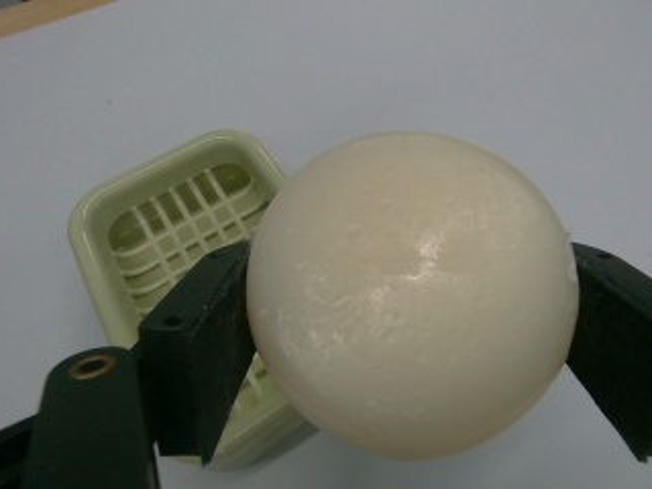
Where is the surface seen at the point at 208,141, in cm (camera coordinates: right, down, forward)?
(-5.0, -4.4, 19.3)

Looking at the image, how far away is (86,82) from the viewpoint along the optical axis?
0.858 ft

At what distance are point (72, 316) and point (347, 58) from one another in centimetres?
19.5

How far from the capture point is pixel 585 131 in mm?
220

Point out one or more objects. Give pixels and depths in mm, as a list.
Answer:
- cream round soap ball [412, 296]: 70 mm

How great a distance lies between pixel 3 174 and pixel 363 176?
23.1 cm

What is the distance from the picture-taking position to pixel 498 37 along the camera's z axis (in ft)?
0.844

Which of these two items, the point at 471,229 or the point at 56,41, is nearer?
the point at 471,229

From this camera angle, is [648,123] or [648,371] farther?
[648,123]

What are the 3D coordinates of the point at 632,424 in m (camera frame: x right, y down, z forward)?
(0.052, 0.031, 0.071)

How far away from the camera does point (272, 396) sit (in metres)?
0.144

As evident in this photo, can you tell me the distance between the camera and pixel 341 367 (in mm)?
69

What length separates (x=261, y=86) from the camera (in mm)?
251

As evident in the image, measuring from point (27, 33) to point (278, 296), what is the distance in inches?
12.13

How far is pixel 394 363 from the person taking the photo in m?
0.067

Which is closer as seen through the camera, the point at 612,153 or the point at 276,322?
the point at 276,322

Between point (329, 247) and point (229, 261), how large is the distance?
0.077 ft

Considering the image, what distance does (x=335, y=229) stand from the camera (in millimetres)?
77
